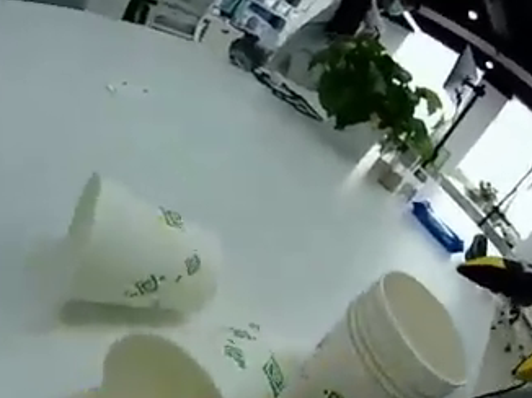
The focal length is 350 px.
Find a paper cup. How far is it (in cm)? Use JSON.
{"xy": [137, 255], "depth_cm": 16.4}
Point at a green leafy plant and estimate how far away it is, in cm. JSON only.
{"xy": [361, 87], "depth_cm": 70.4}
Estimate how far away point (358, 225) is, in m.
0.511
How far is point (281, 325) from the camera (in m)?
0.266
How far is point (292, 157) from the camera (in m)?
0.583
